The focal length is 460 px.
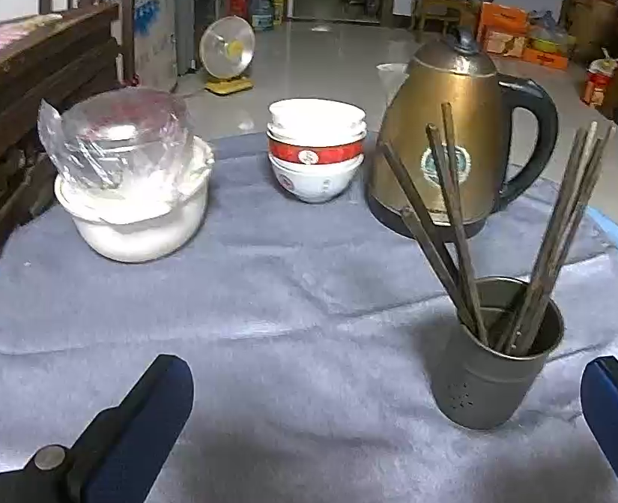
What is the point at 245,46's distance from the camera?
92.97 inches

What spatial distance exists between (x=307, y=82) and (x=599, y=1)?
332.7 cm

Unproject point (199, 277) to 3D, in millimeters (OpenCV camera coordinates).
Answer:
(-112, 27, 462)

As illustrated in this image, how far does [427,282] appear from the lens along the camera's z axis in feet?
1.51

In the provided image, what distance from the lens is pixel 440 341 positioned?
401mm

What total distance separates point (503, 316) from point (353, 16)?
4713 millimetres

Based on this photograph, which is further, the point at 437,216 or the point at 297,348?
the point at 437,216

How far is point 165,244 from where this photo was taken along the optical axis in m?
0.47

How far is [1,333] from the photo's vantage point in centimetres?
38.3

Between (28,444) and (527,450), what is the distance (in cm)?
39.7

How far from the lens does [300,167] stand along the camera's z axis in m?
0.51

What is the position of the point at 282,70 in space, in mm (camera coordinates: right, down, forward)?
(-202, -1176, 2854)

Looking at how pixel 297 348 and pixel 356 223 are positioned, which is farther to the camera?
pixel 356 223

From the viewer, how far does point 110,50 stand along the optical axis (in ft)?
2.56

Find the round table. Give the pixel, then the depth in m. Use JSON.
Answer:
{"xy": [250, 312], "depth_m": 0.427}

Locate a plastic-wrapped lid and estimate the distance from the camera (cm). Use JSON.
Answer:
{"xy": [130, 178], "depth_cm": 40.4}

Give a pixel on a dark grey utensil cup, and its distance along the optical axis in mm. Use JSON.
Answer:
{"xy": [494, 365], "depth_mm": 277}

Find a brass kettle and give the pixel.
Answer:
(466, 139)

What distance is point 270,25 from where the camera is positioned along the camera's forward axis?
12.356ft

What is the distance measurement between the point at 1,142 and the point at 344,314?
0.48 m
